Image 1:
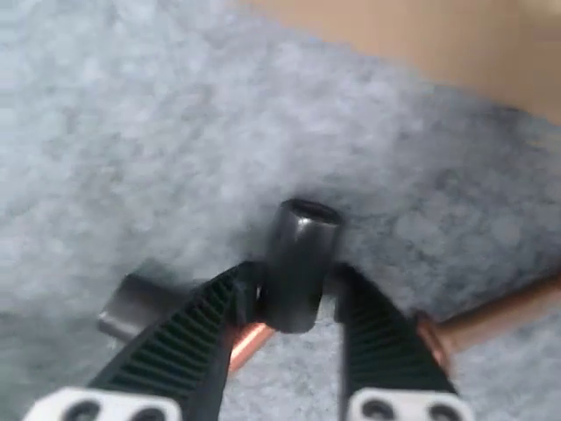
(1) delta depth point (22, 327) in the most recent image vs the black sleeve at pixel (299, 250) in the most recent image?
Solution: about 3.1 centimeters
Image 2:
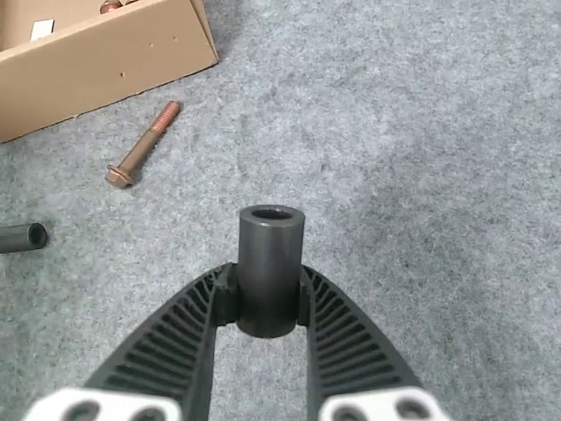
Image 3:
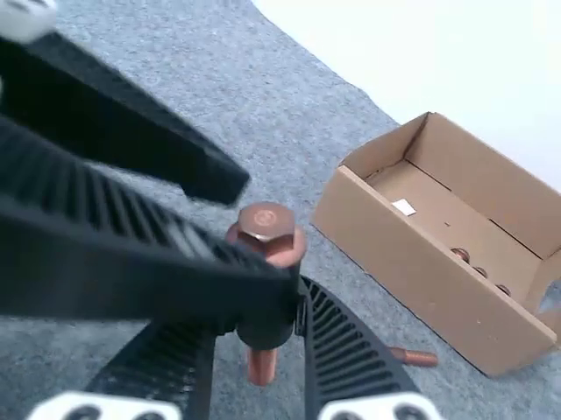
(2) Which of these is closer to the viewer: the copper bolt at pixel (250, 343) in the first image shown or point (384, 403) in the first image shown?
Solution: point (384, 403) in the first image shown
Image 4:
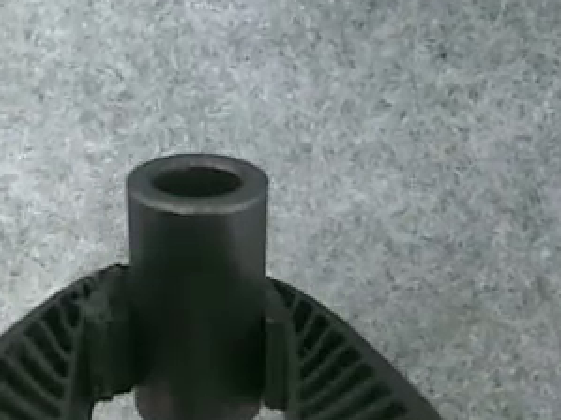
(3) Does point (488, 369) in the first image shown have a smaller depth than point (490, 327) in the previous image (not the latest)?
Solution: yes
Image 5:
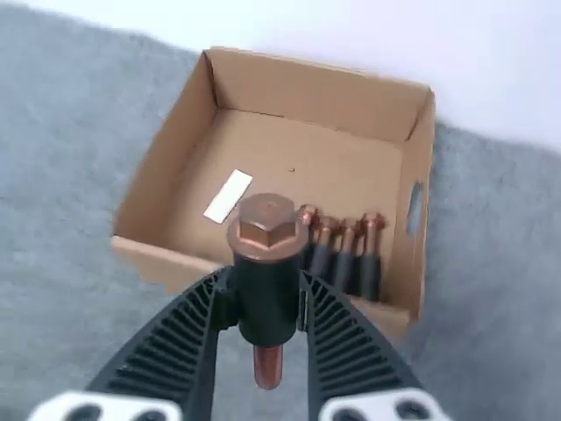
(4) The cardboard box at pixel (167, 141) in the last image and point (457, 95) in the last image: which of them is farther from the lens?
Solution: point (457, 95) in the last image
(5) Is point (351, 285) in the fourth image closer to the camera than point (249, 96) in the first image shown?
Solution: no
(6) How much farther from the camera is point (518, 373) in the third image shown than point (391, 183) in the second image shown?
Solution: 5.5 centimeters
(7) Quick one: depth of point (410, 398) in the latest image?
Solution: about 7.6 centimeters
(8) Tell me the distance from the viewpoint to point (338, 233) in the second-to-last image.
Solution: about 23.3 centimeters
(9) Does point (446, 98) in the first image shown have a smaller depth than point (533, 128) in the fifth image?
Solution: yes
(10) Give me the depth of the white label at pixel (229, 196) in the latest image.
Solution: about 33.2 centimeters
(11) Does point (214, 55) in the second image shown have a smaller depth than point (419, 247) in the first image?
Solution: no
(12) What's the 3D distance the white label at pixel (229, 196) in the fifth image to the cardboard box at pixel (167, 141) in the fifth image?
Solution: about 6.6 centimeters
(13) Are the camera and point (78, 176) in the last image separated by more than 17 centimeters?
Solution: yes
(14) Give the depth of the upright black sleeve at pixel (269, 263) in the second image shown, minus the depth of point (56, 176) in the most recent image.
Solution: -21.8 centimeters
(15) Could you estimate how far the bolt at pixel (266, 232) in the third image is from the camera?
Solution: about 10.1 centimeters
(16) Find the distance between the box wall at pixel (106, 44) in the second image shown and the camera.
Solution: about 25.9 centimeters
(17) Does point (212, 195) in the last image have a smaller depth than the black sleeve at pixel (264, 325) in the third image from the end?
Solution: no
